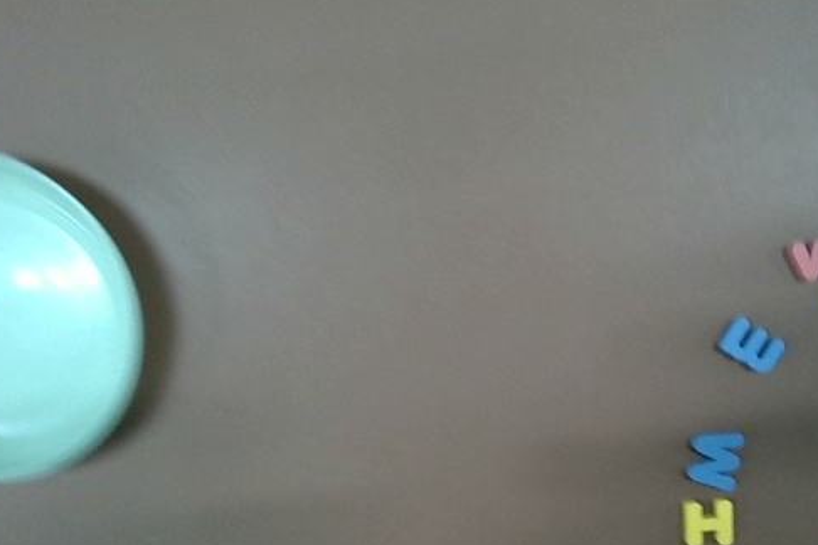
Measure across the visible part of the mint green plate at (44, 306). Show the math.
Physical span ≈ 17.9 cm
Opposite edges: (46, 177), (46, 471)
Span in pixels = 471 - 177 = 294 px
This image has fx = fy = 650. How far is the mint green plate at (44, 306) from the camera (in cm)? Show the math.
Distance = focal length * physical span / span in pixels = 650 * 17.9 / 294 = 39.6 cm
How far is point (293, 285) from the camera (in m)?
0.41
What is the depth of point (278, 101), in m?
0.40
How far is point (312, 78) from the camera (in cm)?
39.4
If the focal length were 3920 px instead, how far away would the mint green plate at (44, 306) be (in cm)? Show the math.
Distance = focal length * physical span / span in pixels = 3920 * 17.9 / 294 = 238.7 cm
